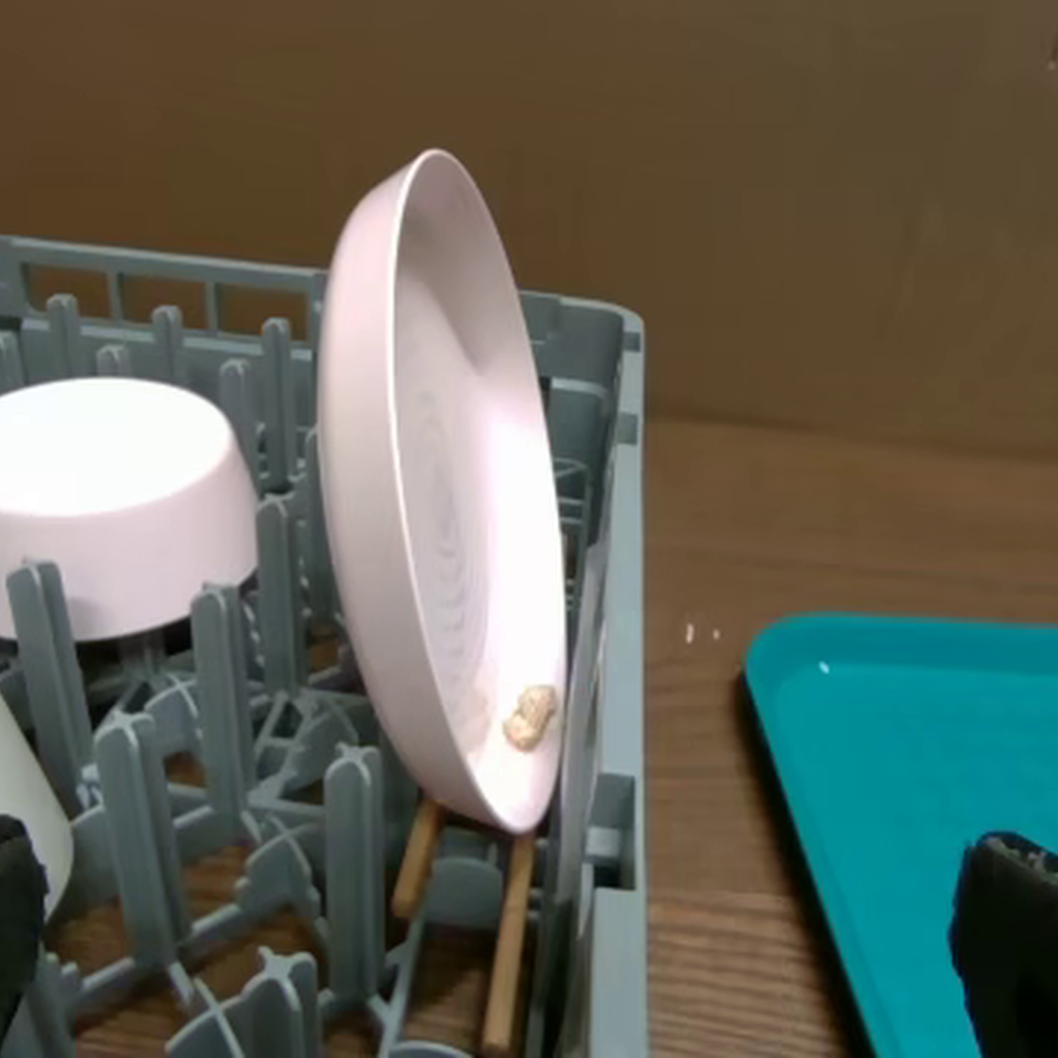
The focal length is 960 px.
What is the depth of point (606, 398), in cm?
47.6
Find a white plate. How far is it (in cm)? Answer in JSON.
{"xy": [430, 415], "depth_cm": 30.2}
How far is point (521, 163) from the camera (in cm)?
54.1
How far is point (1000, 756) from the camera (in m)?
0.356
